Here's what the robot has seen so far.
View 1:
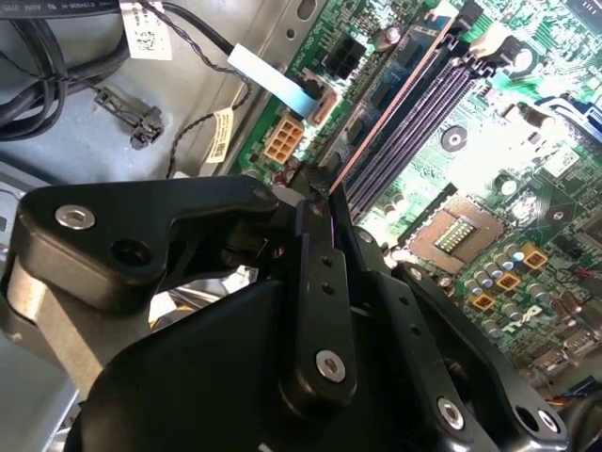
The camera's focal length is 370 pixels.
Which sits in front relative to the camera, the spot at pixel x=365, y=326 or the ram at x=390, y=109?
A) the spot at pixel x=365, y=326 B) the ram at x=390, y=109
A) the spot at pixel x=365, y=326

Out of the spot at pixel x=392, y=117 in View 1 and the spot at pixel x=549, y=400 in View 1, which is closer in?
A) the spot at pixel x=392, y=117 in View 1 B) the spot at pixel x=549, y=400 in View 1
A) the spot at pixel x=392, y=117 in View 1

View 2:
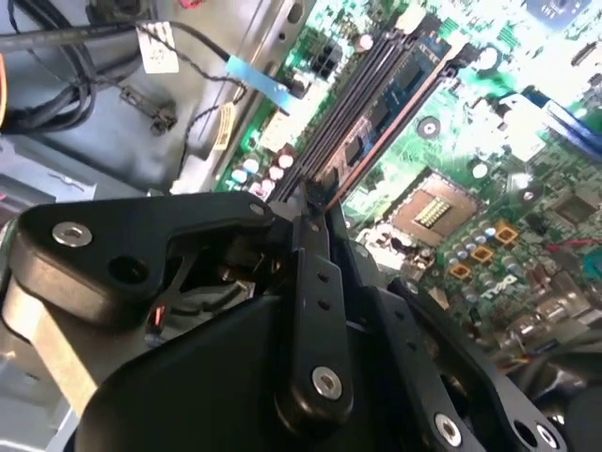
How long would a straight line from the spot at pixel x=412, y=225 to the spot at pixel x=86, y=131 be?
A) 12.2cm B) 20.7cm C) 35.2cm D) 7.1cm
B) 20.7cm

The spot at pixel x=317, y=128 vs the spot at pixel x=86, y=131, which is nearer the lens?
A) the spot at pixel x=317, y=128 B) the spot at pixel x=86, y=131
A) the spot at pixel x=317, y=128

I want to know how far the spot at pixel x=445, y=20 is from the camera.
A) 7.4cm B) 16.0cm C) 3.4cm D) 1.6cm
B) 16.0cm

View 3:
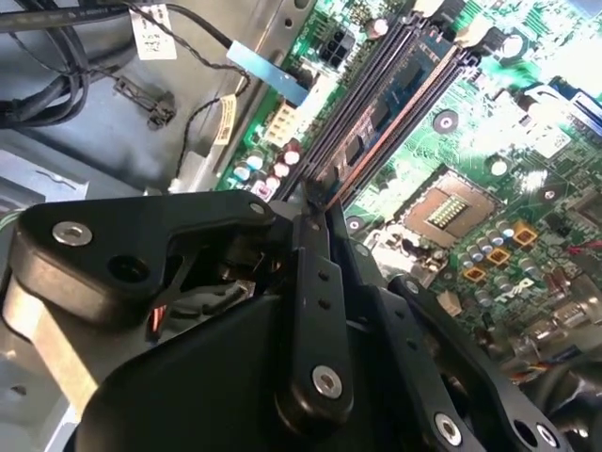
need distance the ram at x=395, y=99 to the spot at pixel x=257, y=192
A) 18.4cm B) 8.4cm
B) 8.4cm

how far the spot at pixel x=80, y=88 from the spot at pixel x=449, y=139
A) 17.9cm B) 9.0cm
A) 17.9cm

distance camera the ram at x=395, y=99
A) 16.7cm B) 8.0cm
A) 16.7cm

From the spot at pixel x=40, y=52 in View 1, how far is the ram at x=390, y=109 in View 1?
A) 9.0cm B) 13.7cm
B) 13.7cm

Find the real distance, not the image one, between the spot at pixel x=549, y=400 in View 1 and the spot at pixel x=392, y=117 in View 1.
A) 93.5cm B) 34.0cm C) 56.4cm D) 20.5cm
D) 20.5cm

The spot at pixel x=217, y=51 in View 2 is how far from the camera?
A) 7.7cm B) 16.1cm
B) 16.1cm

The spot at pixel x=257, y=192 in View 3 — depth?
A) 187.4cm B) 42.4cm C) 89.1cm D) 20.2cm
D) 20.2cm

